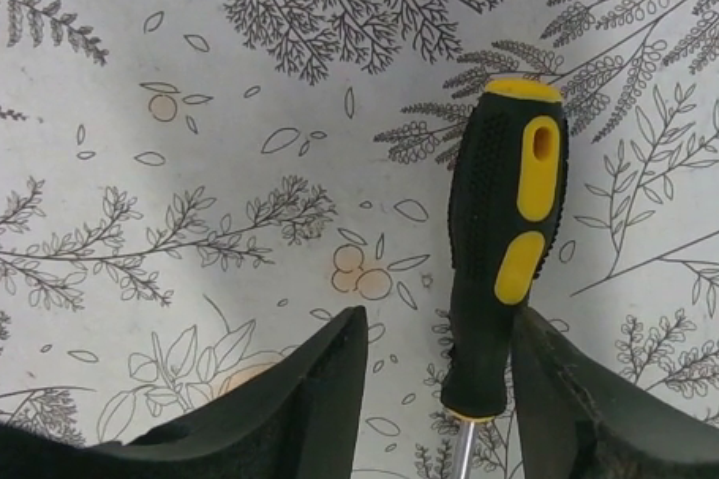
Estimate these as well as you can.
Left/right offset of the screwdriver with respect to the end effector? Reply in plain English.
I need to move sideways to line up with the screwdriver, and the move is 1.5 cm to the right.
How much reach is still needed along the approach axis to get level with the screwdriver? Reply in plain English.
For the fingertips to be even with the screwdriver, the arm must advance 1.5 cm.
